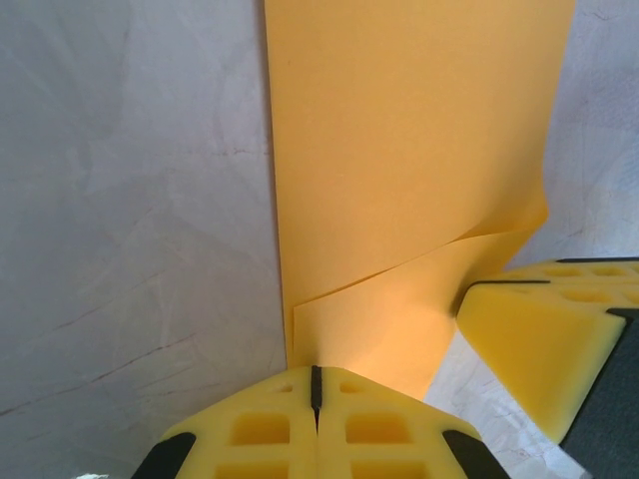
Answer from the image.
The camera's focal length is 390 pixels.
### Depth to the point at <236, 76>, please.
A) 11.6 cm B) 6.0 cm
B

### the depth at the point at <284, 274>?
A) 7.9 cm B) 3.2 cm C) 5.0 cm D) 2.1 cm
A

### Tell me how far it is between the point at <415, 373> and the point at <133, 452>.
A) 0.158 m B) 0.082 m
B

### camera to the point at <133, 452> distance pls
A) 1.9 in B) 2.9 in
B

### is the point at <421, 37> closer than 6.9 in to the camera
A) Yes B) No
A

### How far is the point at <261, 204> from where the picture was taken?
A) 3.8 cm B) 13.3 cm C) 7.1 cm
C

